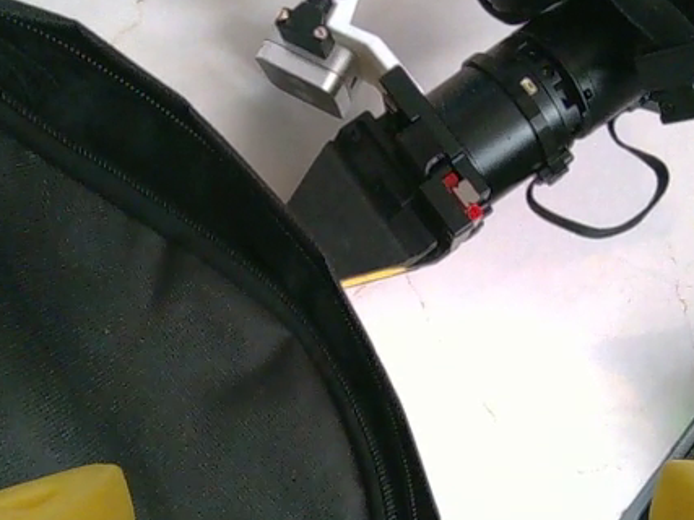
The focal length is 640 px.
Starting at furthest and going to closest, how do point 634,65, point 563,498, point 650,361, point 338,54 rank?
point 650,361 → point 563,498 → point 338,54 → point 634,65

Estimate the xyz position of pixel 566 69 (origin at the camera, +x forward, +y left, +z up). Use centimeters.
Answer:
(24.2, -8.5, 7.4)

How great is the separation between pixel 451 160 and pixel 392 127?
0.029 meters

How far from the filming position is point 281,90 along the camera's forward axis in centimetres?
33.6

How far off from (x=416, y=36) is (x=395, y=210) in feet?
0.632

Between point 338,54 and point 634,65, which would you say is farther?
point 338,54

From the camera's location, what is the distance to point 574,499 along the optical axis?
39.1 cm

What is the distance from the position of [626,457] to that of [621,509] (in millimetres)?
34

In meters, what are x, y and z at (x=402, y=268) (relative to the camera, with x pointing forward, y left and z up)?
(0.263, -0.023, -0.004)

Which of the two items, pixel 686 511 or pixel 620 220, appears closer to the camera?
pixel 686 511

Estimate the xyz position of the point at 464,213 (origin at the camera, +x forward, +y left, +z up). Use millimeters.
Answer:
(242, -45, 18)

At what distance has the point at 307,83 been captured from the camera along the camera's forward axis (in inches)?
11.03

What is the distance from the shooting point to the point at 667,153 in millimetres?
541

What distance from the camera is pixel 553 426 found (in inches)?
15.55

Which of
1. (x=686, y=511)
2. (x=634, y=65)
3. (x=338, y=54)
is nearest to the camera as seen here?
(x=686, y=511)

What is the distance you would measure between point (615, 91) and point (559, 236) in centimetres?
19.9

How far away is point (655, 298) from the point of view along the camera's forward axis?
48.6 cm

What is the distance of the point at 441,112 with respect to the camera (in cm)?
24.5

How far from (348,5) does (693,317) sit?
0.403m

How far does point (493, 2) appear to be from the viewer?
0.836 feet

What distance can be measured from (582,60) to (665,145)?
0.353m

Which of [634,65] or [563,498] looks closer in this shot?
[634,65]

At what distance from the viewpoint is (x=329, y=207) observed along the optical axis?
0.257 metres
